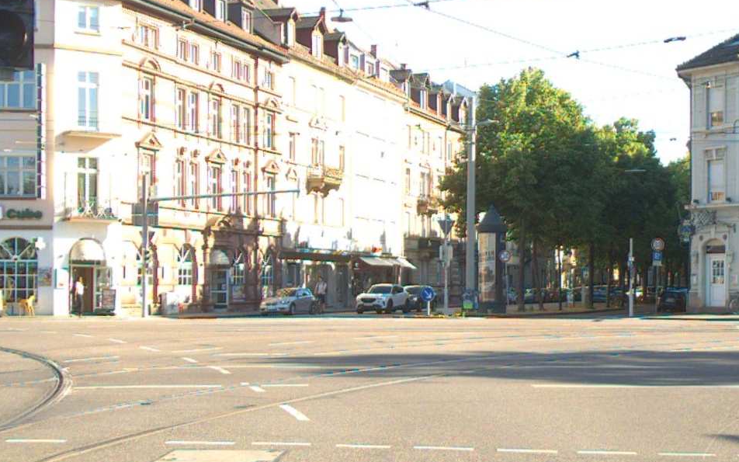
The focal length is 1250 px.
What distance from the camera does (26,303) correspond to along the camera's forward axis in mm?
58302

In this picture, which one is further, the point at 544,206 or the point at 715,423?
the point at 544,206

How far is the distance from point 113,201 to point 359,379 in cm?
4427

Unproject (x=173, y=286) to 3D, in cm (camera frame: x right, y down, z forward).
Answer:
(-992, 271, 6489)

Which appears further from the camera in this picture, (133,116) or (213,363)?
(133,116)

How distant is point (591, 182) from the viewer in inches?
2709

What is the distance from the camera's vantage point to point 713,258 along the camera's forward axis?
58177 mm

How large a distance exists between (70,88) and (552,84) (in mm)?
26061

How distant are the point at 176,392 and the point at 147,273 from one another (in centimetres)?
4414

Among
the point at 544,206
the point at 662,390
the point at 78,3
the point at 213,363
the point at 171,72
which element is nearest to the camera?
the point at 662,390

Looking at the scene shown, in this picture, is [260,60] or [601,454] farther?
[260,60]

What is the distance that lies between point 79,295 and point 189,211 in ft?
41.1

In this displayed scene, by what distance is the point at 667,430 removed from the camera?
1198 centimetres

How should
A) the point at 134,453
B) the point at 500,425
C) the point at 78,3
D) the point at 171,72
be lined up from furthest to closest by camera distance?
the point at 171,72, the point at 78,3, the point at 500,425, the point at 134,453

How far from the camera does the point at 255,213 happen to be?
7427cm

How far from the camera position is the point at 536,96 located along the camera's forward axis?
2723 inches

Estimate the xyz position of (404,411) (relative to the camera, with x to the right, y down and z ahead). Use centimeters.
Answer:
(37, 184, 1343)

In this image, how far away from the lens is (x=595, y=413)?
13.3m

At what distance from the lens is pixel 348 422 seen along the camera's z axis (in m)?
12.3

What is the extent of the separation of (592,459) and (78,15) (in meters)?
52.7

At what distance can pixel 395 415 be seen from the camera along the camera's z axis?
13.0 m

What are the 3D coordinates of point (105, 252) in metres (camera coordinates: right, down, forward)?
(-12.12, 0.98, 59.03)

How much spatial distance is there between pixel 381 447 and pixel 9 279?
51.2 meters
